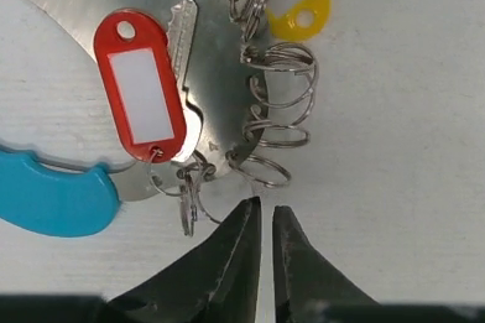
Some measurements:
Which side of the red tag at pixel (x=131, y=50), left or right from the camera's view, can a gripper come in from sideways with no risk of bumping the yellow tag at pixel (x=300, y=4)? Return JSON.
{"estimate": "left"}
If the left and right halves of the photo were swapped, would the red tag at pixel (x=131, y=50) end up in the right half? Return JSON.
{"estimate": "yes"}
